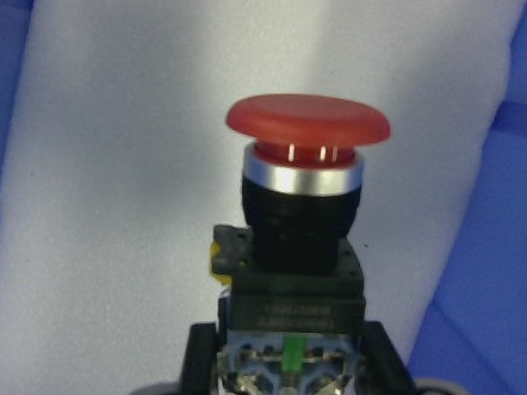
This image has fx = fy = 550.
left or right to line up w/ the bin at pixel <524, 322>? right
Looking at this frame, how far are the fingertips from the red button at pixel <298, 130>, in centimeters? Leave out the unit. 7.1
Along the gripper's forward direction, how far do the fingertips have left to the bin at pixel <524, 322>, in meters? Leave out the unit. 0.012
